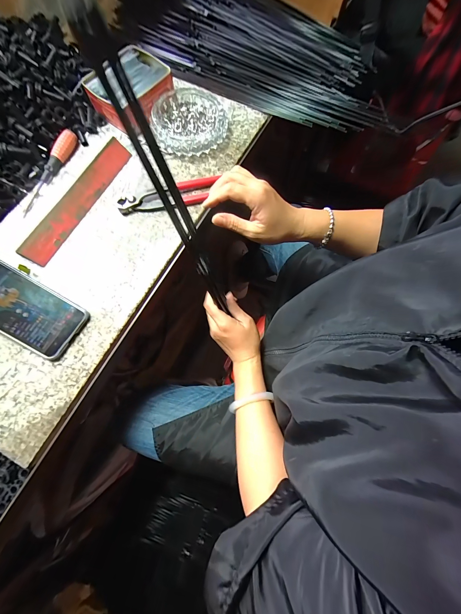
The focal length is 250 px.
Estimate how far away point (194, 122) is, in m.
0.396
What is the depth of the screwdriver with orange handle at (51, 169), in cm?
39.2
